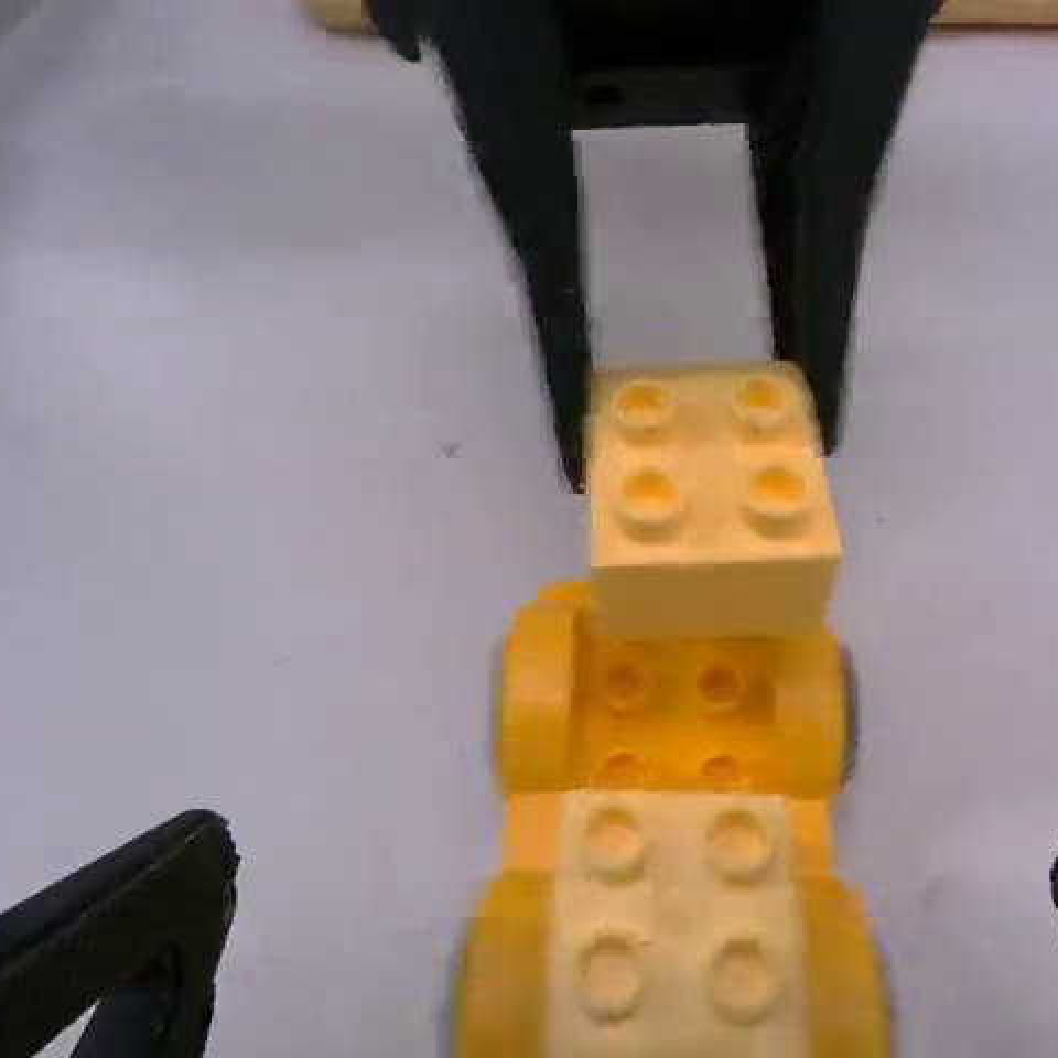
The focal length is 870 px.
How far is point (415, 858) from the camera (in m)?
0.152
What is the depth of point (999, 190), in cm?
28.4
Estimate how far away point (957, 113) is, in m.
0.315
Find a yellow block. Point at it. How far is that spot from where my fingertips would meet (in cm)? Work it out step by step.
Where the fingertips would meet: pixel (652, 856), depth ≈ 9.5 cm
Yellow block: pixel (715, 530), depth ≈ 11.1 cm
Ahead = object depth − fingertip depth = 11.1 − 9.5 = 1.6 cm
Right of the fingertips ≈ 0.8 cm
Down from the fingertips ≈ -3.6 cm
Distance = √(ahead² + right² + down²) = √(1.6² + 0.8² + (-3.6)²) = 4.0 cm
